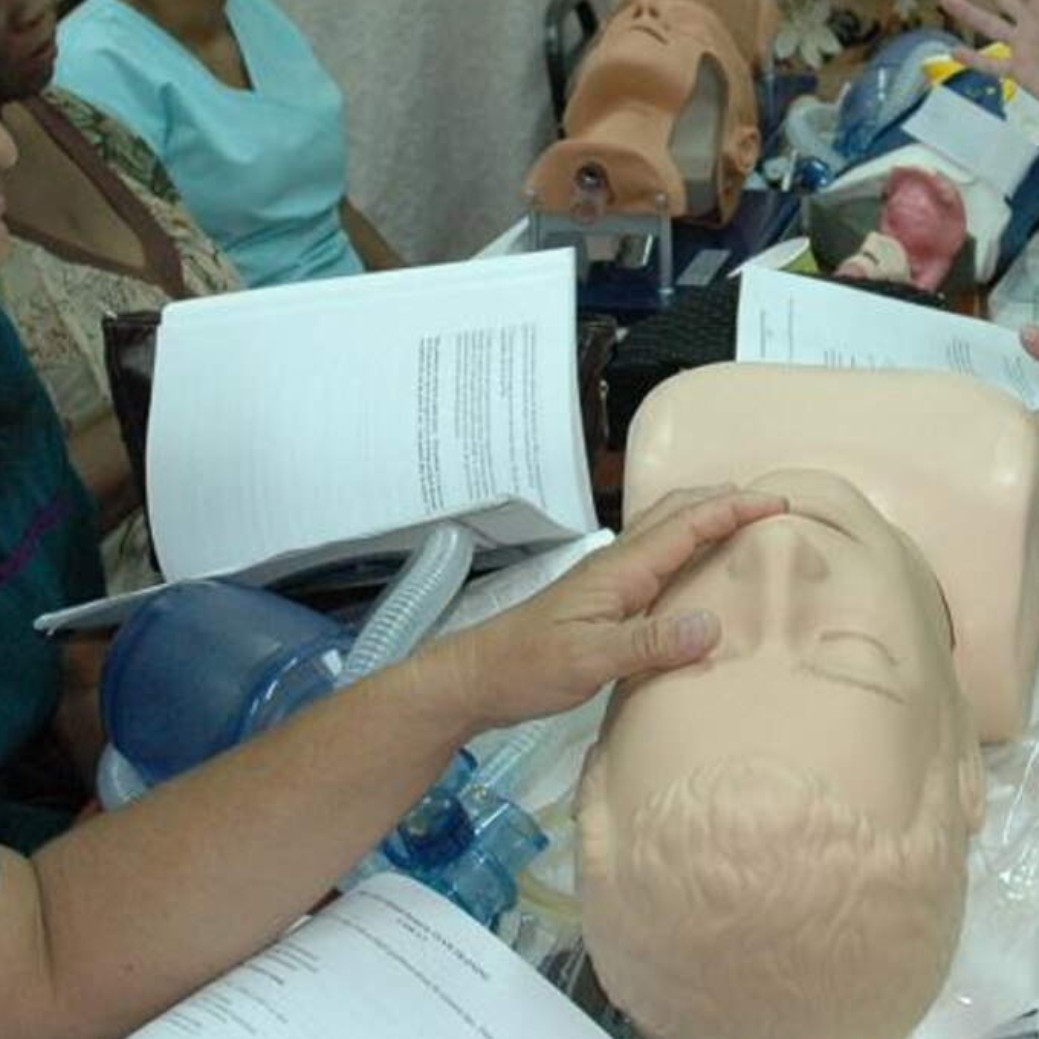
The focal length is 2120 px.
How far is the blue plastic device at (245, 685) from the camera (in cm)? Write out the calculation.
Edges: (101, 679), (545, 831)
Physical size ≈ 31.3 cm
Size in pixels = √((545 − 101)² + (831 − 679)²) = 469 px
Distance from the camera = focal length × physical size ÷ size in pixels = 2120 × 31.3 ÷ 469 = 141.5 cm
